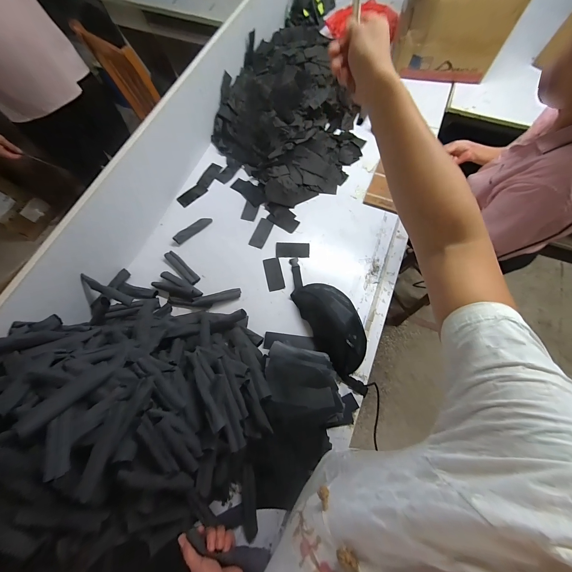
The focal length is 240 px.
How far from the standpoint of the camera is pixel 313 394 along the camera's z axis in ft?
2.08

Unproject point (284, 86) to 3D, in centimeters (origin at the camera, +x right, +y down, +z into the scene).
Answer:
(-0.7, -81.7, 100.2)

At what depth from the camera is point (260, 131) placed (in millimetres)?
965

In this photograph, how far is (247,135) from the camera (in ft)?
3.33

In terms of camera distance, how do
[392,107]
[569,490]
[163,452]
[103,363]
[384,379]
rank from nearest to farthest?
[569,490], [392,107], [163,452], [103,363], [384,379]

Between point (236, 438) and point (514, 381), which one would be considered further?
point (236, 438)

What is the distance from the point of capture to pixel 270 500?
600 mm

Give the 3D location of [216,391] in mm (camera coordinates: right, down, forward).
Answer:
(-154, 232, 541)

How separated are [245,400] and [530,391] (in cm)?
54.3

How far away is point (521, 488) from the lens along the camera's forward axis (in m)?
0.15

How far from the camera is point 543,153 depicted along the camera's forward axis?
0.54 metres

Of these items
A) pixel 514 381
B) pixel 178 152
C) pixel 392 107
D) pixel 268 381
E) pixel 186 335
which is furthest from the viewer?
pixel 178 152

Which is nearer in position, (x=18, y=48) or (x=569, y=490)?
(x=569, y=490)

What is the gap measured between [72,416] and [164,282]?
1.461ft

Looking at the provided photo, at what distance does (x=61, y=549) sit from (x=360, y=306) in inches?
34.61

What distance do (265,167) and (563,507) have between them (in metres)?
1.01

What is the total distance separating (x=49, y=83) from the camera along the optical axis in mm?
1044

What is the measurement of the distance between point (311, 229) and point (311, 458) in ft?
2.28

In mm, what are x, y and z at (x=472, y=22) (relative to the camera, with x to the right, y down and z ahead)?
(710, -1001, 929)

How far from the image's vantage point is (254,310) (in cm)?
79.8

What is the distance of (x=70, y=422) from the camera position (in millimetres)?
447

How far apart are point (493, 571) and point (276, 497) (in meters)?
0.58
